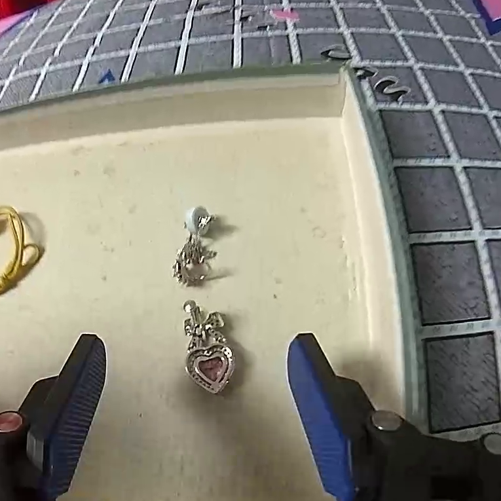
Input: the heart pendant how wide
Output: 1.8 centimetres
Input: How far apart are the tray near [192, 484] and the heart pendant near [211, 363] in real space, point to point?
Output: 4.8 centimetres
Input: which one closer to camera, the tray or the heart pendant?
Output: the tray
